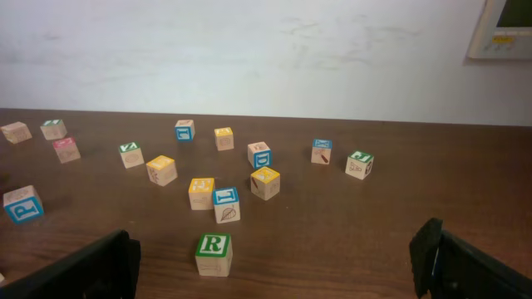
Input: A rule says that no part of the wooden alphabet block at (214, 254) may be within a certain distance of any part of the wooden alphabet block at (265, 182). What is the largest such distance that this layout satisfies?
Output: Around 0.097 metres.
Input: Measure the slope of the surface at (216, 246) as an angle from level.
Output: Around 1 deg.
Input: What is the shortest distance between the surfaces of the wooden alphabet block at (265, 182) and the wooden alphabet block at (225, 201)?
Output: Around 0.036 metres.
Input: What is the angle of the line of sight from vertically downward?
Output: Around 60 deg.
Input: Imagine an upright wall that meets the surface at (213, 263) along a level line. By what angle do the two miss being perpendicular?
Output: Around 89 deg.
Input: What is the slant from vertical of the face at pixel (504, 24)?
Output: Around 2 deg.
